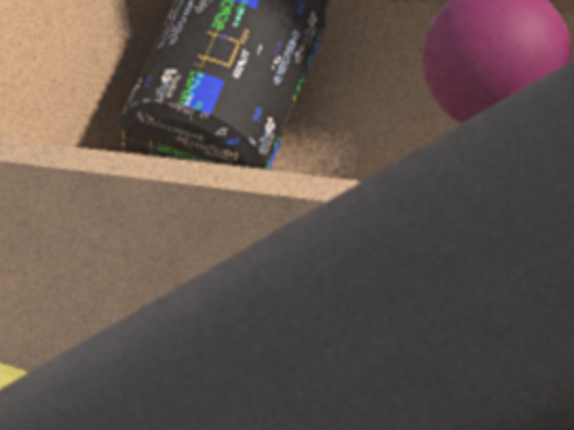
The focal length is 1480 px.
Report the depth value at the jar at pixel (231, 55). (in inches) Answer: 30.3 inches.
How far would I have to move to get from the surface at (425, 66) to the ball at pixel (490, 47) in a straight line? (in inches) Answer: 1.5 inches.
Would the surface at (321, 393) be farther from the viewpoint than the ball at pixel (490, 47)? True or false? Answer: False.
